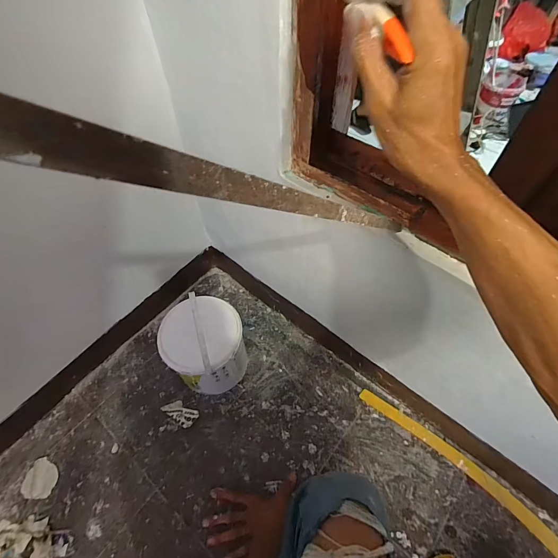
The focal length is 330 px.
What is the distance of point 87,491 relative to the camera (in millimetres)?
705

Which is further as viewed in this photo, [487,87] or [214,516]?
[487,87]

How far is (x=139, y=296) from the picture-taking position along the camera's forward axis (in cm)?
84.6

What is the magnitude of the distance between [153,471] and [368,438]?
48.7cm

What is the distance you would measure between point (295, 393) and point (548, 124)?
0.739m

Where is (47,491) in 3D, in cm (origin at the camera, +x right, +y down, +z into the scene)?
(-49.0, 45.1, 69.7)

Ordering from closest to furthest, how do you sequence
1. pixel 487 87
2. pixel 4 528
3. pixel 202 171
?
pixel 202 171
pixel 4 528
pixel 487 87

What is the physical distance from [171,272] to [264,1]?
66.4 centimetres

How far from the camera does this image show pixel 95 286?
28.92 inches

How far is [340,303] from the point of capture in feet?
2.298

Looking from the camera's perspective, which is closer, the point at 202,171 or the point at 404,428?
the point at 202,171

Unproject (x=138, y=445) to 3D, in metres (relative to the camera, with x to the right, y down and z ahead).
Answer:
(-0.325, 0.383, 0.758)

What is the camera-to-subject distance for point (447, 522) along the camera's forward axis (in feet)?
2.201

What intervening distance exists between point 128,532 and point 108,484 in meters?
0.107

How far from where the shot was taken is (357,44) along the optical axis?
0.851 ft

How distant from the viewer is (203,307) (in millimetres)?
711

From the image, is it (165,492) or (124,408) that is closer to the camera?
(165,492)

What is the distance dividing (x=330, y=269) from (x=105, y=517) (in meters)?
0.685

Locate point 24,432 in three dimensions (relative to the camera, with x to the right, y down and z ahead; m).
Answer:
(-0.582, 0.351, 0.752)

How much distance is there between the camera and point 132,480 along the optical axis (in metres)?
0.711

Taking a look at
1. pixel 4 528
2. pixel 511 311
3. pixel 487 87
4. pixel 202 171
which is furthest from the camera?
pixel 487 87

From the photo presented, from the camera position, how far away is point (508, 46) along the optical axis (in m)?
1.895

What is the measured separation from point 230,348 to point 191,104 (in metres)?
0.474
